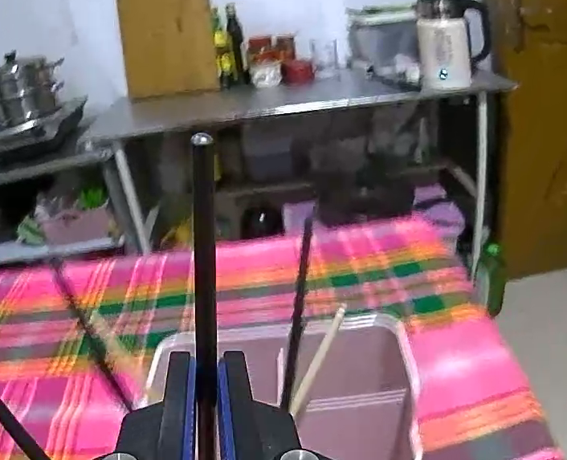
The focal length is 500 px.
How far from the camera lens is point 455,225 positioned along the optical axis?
4.710ft

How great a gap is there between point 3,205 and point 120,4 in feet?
2.583

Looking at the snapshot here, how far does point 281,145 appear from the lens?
1622 mm

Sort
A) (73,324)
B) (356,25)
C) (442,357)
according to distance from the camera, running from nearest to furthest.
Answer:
1. (442,357)
2. (73,324)
3. (356,25)

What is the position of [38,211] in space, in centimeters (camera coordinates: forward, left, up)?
(134.2, 72.2, 5.9)

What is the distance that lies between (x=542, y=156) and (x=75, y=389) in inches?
59.11

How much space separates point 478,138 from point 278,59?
674 millimetres

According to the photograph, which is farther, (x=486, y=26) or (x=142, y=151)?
(x=142, y=151)

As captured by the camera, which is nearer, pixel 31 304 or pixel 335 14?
pixel 31 304

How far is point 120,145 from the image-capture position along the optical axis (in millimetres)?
1258

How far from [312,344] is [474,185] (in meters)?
1.320

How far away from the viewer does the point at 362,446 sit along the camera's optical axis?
0.282 meters

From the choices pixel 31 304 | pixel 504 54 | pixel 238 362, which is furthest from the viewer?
pixel 504 54

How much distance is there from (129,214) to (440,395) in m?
1.121

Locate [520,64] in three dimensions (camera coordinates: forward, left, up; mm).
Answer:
(1299, -724, 486)

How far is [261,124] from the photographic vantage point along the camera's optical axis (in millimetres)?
1586

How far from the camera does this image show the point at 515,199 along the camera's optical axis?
149.6 centimetres

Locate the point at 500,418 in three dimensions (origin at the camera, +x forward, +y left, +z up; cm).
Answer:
(36.7, -18.8, -15.4)

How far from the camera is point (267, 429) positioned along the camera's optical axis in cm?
9.2

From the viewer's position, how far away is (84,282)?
0.639m

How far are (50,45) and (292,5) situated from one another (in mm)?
857

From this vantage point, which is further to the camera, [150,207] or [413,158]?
[413,158]

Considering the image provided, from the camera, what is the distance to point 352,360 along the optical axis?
1.003 feet
